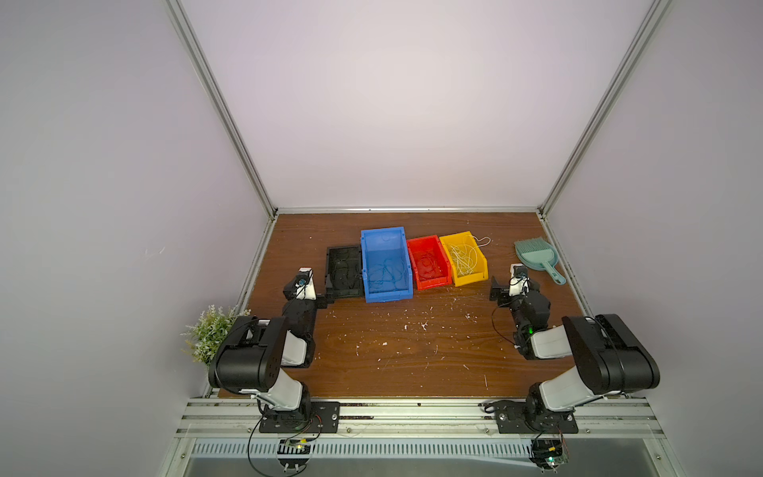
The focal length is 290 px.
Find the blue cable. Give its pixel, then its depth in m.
(391, 274), 1.037 m
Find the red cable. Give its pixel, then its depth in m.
(428, 266), 1.054 m
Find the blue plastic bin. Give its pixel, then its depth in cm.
(386, 264), 106.5 cm
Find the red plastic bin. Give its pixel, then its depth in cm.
(431, 270), 104.1 cm
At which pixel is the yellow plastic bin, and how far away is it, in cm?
(469, 265), 104.5 cm
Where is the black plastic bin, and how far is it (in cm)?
(345, 280), 102.5 cm
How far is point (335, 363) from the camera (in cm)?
84.3
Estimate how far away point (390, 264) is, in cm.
106.7
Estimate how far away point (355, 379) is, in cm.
81.5
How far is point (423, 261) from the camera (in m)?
1.067
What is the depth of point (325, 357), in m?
0.858
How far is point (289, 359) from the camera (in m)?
0.620
